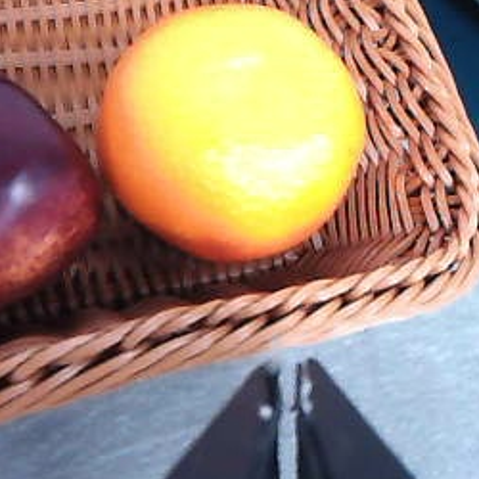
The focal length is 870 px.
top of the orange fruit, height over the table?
~7.4 cm
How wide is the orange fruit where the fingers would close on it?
~7.2 cm
